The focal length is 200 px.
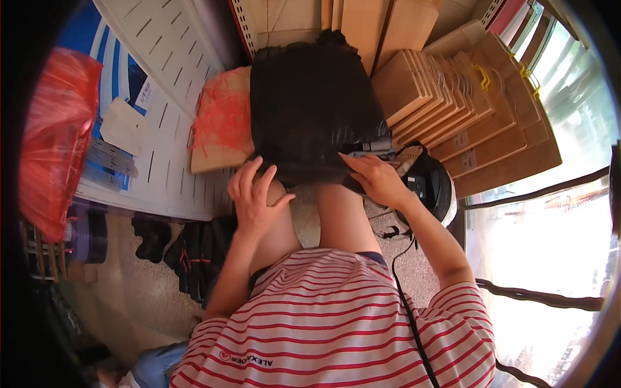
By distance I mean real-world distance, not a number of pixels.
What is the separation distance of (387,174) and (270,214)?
0.234 meters

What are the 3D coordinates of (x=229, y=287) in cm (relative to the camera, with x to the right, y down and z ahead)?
(-18.8, 19.8, 33.6)

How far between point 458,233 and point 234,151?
1094 mm

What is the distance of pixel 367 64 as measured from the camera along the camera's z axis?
770 millimetres

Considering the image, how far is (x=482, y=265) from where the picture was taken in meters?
0.690

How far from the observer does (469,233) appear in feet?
2.769

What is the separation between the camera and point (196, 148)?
0.551 metres

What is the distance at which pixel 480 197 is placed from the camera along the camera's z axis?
924mm

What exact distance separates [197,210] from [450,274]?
0.765 metres

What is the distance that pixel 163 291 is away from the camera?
825mm

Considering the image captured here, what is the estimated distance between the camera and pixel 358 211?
1.711 ft

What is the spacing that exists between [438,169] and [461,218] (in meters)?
0.479

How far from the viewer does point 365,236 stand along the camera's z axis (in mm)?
520

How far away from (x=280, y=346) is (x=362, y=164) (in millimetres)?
327

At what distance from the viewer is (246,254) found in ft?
1.192

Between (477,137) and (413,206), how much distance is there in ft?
1.842

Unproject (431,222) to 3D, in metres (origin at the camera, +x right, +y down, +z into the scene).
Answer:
(0.203, 0.060, 0.331)

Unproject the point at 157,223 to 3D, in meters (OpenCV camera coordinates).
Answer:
(-0.826, 0.165, 0.731)
